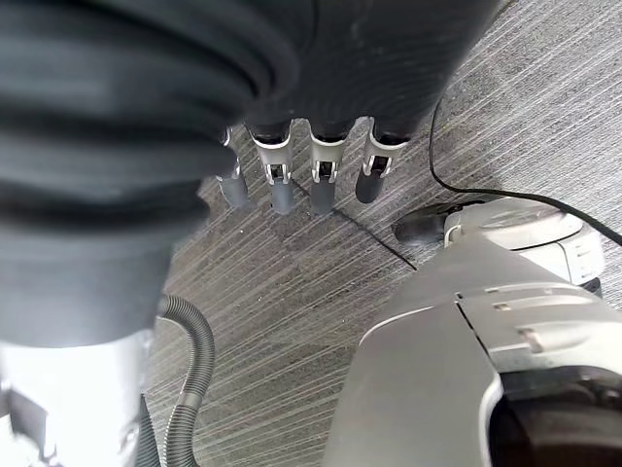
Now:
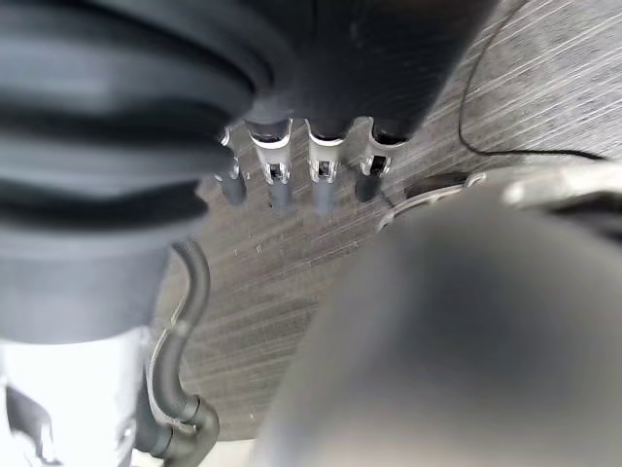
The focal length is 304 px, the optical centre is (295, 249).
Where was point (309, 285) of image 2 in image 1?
[315, 330]
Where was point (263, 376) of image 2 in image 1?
[283, 429]
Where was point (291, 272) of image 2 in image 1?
[295, 320]
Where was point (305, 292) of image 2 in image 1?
[312, 338]
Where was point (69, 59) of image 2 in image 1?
on the gripper
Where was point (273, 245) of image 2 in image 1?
[274, 295]
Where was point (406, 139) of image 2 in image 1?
on the gripper
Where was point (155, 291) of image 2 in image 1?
on the gripper
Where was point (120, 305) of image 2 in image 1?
on the gripper
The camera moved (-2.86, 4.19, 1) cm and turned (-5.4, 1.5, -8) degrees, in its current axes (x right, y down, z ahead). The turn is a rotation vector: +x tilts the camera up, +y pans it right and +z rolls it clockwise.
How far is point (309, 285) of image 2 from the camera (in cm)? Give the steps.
Match in image 1: (315, 330)
Lens distortion: small
Without the rotation = (315, 330) rotated by (5.4, -1.5, 8) degrees = (297, 301)
Shift in y = 301 - 285 = 16 px
Pixels from centre = 301 - 249 = 52 px
Depth = (focal length * move down - pixels from centre * move ahead) / shift = (304 * 4.19 - 52 * 1) / 16 = (1273.76 - 52) / 16 = 1221.76 / 16 = 76.4 cm
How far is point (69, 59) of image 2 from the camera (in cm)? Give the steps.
Match in image 1: it moves with the camera, so can't triangulate
Depth by eye ≈ 4.1 cm
